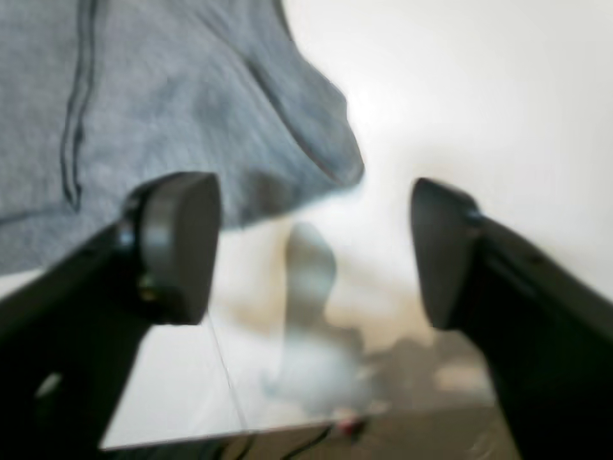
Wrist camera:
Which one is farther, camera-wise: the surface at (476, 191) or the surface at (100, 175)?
the surface at (100, 175)
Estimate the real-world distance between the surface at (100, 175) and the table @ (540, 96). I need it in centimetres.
23.0 centimeters
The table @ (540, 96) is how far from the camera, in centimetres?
14.8 centimeters
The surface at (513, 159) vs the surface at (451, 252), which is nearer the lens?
the surface at (451, 252)
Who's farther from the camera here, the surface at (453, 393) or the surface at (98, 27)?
the surface at (98, 27)
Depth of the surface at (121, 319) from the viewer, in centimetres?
7.5 centimeters
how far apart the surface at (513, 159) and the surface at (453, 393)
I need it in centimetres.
11.1 centimeters
